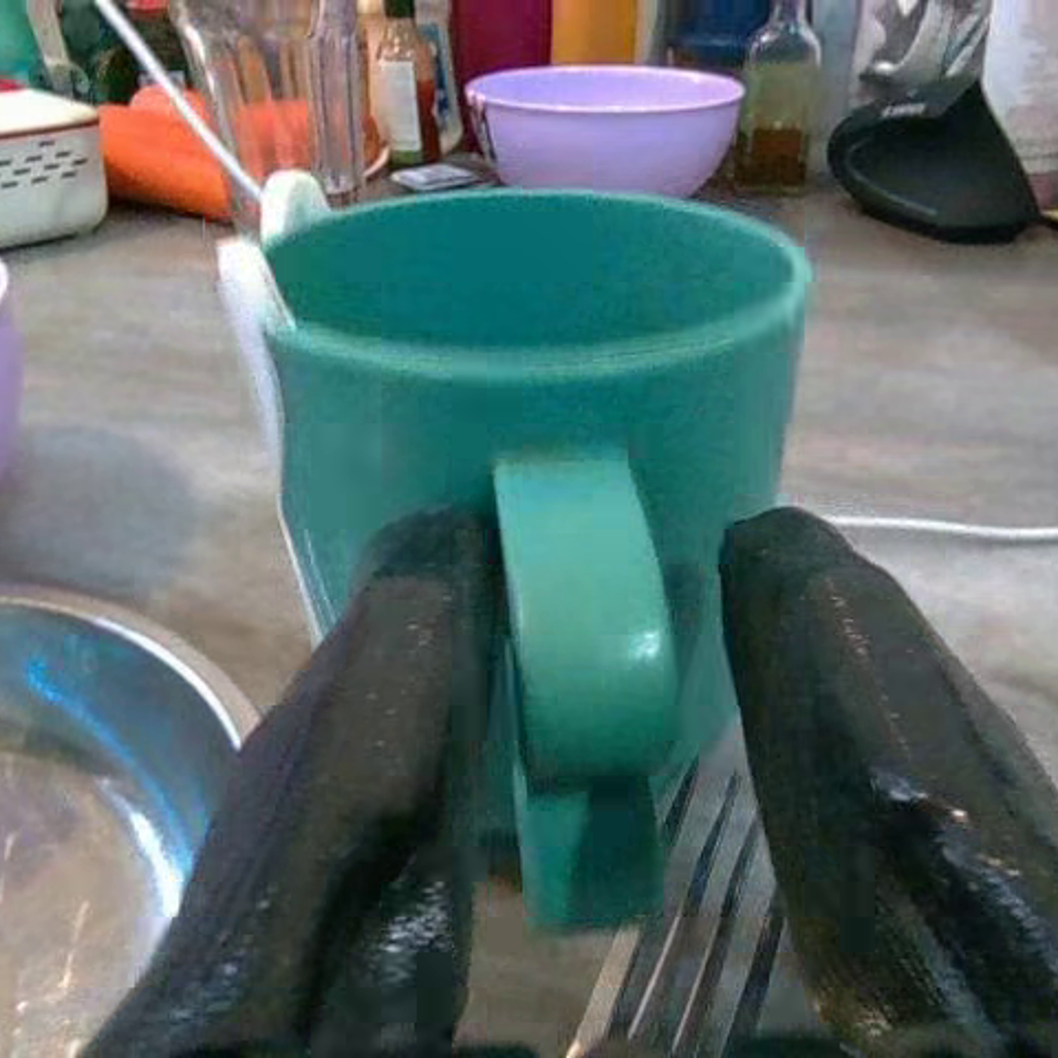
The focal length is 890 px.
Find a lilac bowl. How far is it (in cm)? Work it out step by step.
Pixel: (560, 126)
Opposite edges: (475, 120), (732, 135)
Apparent span = sqrt((732 - 475)^2 + (135 - 120)^2) = 257 px
True span ≈ 12.6 cm
Depth = focal length * true span / apparent span = 890 * 12.6 / 257 = 43.6 cm
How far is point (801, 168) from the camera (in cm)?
51.4
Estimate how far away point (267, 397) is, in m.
0.117
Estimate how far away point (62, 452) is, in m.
0.271
